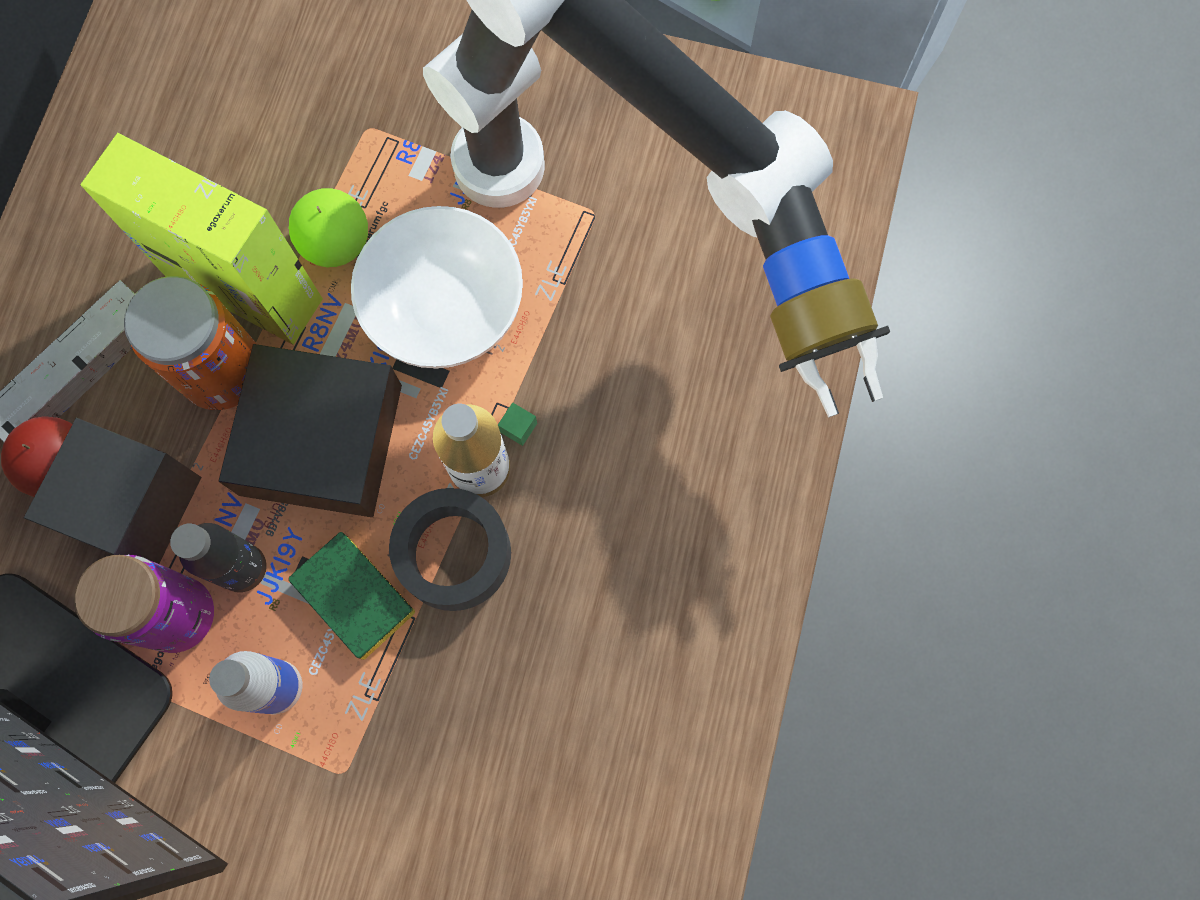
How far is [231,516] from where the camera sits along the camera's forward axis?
3.766 feet

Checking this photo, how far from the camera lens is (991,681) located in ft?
5.680

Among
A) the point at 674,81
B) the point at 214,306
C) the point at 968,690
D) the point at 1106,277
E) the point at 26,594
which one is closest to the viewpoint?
the point at 674,81

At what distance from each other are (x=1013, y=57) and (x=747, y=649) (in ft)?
4.468

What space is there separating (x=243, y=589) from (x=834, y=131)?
2.548 feet

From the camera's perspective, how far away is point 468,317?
3.920 feet

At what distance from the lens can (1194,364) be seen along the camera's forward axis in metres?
1.854

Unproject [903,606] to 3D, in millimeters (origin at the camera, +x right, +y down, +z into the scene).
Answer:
(461, 238, 1760)

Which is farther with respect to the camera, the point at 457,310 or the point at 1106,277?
the point at 1106,277

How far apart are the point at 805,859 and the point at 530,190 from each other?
104.1cm

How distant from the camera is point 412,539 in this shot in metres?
1.110

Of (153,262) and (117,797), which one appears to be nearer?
(117,797)

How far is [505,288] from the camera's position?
118.6 cm

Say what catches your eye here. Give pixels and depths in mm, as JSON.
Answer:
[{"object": "jar", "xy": [143, 604], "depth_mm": 975}, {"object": "box", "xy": [311, 430], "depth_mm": 1101}]

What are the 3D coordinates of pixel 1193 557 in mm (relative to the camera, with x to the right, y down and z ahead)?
(910, 165, 1777)

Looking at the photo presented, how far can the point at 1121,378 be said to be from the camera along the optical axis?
6.067ft

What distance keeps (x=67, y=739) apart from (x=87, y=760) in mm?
28

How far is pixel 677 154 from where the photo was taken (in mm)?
1245
